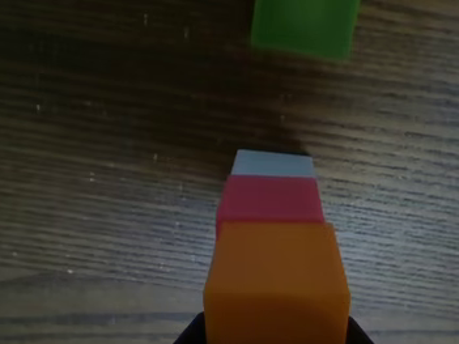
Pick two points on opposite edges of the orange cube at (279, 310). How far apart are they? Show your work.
Actual size ~ 2.8 cm
Edges: (204, 310), (348, 310)
Size in pixels = 348 - 204 = 144 px
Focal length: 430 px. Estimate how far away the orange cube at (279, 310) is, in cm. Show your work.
Depth = focal length * actual size / size in pixels = 430 * 2.8 / 144 = 8.4 cm
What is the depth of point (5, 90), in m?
0.139
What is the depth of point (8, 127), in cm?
14.4
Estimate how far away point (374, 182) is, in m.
0.149
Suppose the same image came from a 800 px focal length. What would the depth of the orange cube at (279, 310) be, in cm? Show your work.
Depth = focal length * actual size / size in pixels = 800 * 2.8 / 144 = 15.6 cm
